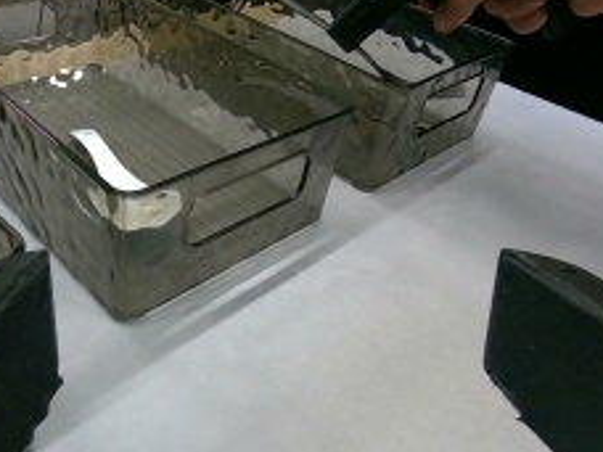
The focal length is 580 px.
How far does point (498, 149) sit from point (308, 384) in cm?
29.9

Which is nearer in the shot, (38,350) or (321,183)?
(38,350)

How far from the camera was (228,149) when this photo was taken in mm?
396

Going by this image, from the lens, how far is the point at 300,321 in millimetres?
288

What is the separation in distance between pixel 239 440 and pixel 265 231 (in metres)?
0.12

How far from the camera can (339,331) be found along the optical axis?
0.29m

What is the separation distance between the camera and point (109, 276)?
0.814 feet

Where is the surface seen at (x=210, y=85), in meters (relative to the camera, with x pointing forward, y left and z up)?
(0.386, 0.062, 0.095)

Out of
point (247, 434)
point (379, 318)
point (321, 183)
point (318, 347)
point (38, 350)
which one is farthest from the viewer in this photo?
point (321, 183)

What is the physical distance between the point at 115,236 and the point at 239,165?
64 millimetres

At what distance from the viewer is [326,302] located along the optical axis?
0.993ft

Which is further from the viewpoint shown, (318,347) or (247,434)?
(318,347)

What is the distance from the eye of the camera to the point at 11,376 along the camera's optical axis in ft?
0.24

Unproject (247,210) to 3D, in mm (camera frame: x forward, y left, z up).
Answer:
(347, 34, 10)

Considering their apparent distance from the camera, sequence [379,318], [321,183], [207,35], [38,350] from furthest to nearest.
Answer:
1. [207,35]
2. [321,183]
3. [379,318]
4. [38,350]

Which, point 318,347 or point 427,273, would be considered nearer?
point 318,347

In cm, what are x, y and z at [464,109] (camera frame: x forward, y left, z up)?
(43.5, -11.5, 8.4)

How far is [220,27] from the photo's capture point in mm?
417

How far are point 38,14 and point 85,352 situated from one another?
11.35 inches

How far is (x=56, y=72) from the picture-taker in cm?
44.1

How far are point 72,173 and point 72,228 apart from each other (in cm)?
3.3

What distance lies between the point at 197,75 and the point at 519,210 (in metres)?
0.24

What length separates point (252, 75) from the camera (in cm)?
35.6
